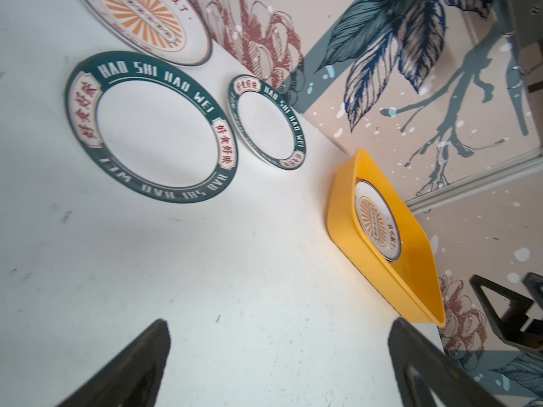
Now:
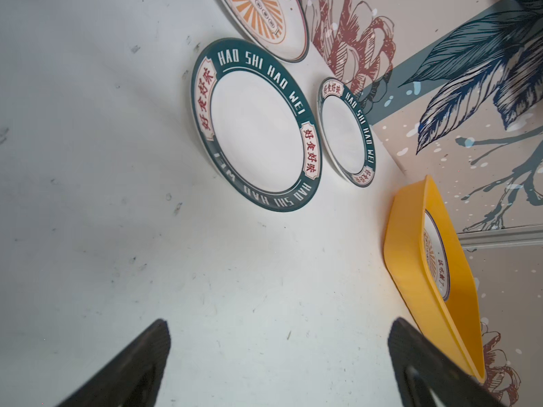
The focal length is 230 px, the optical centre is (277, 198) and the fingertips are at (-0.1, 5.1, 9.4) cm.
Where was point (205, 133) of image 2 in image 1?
[88, 141]
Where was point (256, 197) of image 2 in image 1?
[158, 193]
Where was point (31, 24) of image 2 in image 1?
out of view
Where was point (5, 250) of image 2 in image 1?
out of view
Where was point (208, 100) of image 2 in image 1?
[93, 111]
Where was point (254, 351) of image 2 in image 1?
[176, 339]
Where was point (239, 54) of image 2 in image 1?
[126, 65]
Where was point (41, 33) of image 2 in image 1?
out of view
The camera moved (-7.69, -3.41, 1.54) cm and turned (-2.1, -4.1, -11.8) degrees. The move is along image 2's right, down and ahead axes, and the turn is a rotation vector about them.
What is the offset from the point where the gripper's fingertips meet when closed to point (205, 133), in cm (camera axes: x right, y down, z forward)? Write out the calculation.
Same point in image 1: (88, 141)
Lens distortion: small
With the camera's turn undone = (88, 141) rotated by (2.1, 4.1, 11.8) degrees = (127, 101)
Parallax in x = 127 − 205 = -78 px
Pixels from centre = 127 − 277 = -150 px
Depth = (focal length × move right − pixels from centre × move ahead) ÷ parallax = (230 × (-7.69) − (-150) × 1.54) ÷ (-78) = (-1768.7 − (-231)) ÷ (-78) = -1537.7 ÷ (-78) = 19.7 cm
Right of the camera ≈ -6.2 cm
Down from the camera ≈ -5.2 cm
Offset = (right, down, depth) − fingertips = (-6.2, -5.2, 19.7) − (-0.1, 5.1, 9.4) = (-6.1, -10.3, 10.3) cm
Between the fingers? no
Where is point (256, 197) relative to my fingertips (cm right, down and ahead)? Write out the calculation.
Same point in image 1: (158, 193)
Lens distortion: small
With the camera's turn undone = (158, 193) rotated by (2.1, 4.1, 11.8) degrees = (182, 163)
Parallax in x = 182 − 256 = -74 px
Pixels from centre = 182 − 277 = -95 px
Depth = (focal length × move right − pixels from centre × move ahead) ÷ parallax = (230 × (-7.69) − (-95) × 1.54) ÷ (-74) = (-1768.7 − (-146.3)) ÷ (-74) = -1622.4 ÷ (-74) = 21.9 cm
Right of the camera = (x − centre x) × depth ÷ focal length = (256 − 277) × 21.9 ÷ 230 = -2.0 cm
Down from the camera = (y − centre y) × depth ÷ focal length = (197 − 198) × 21.9 ÷ 230 = -0.1 cm
Offset = (right, down, depth) − fingertips = (-2.0, -0.1, 21.9) − (-0.1, 5.1, 9.4) = (-1.9, -5.2, 12.5) cm
Between the fingers? no
